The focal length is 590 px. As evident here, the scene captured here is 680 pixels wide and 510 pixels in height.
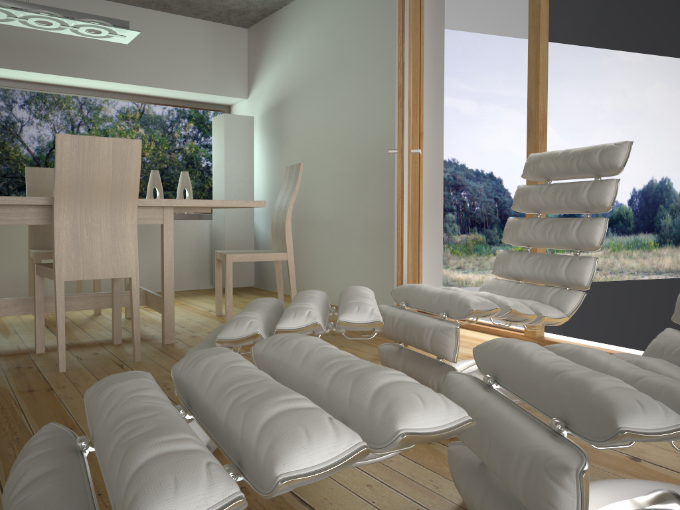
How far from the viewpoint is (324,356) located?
1.02 meters

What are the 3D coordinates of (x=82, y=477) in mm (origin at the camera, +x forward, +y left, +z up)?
(861, 377, -351)

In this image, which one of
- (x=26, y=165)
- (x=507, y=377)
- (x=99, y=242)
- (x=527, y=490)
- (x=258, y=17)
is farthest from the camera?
(x=258, y=17)

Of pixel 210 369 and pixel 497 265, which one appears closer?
pixel 210 369

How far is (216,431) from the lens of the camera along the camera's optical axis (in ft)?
2.91

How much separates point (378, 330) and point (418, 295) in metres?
0.77

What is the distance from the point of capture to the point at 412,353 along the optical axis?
2285 millimetres

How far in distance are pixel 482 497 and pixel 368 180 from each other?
119 inches

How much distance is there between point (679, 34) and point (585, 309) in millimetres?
1301

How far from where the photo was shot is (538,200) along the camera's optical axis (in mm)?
2570

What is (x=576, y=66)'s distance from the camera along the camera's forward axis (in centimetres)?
291

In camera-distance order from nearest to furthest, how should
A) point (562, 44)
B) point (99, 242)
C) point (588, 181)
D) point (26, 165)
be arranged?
1. point (588, 181)
2. point (99, 242)
3. point (562, 44)
4. point (26, 165)

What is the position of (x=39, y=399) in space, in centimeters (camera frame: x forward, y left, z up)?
(215, 110, -59)

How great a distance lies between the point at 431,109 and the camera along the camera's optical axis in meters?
4.00

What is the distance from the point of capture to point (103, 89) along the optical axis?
518 cm

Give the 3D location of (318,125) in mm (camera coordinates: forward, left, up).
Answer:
(4587, 168, 869)

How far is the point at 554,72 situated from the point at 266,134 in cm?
289

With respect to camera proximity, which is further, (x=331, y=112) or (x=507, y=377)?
(x=331, y=112)

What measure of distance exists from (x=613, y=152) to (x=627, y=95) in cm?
57

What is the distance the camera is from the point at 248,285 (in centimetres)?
520

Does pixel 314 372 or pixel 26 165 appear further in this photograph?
pixel 26 165

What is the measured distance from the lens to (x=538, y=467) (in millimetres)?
923

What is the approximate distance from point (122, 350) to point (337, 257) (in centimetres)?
186
